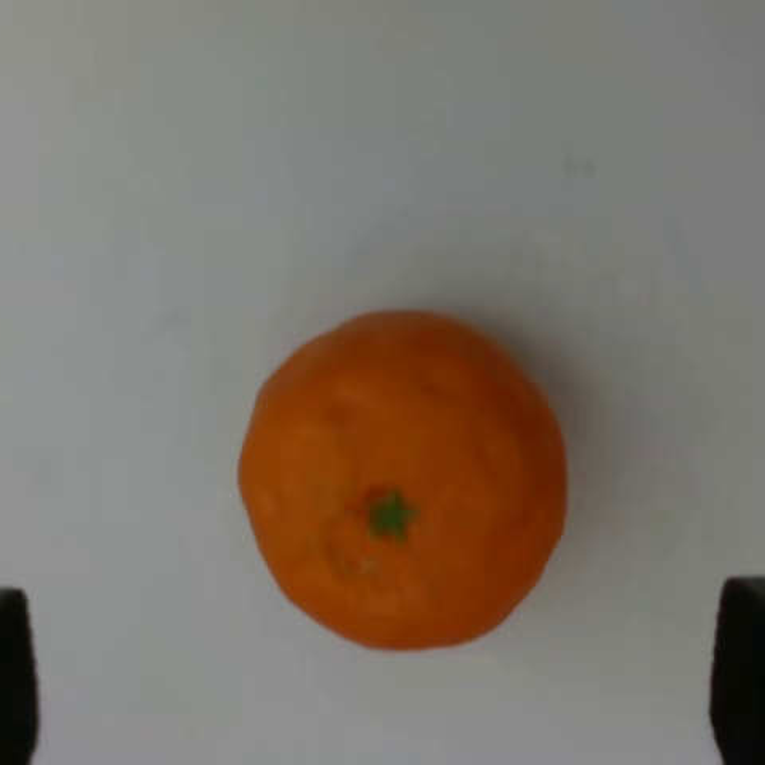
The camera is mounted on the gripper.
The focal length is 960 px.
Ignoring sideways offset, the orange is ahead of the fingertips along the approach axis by 7 cm.
